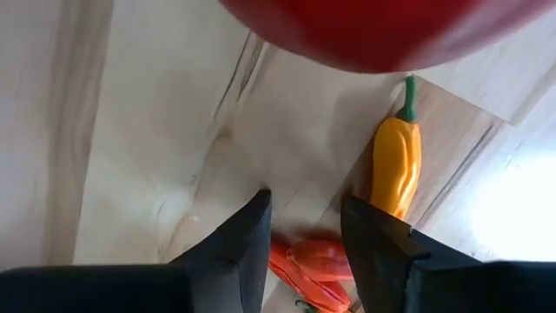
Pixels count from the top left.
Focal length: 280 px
Is the camera more than 10 cm away from pixel (216, 78)? Answer yes or no. No.
What is the depth value of pixel (50, 60)? I need it in cm. Just the number. 7.8
Give me the depth of pixel (494, 53). I need it in cm. Just the number. 7.7
distance from camera to pixel (495, 106)? I need it in cm. Just the number. 8.4
Check which of pixel (124, 147) and pixel (221, 246) is farther from the camera. pixel (124, 147)
Between pixel (221, 246) and pixel (216, 78), how far is it? I need it in cm. Just the number. 4.6
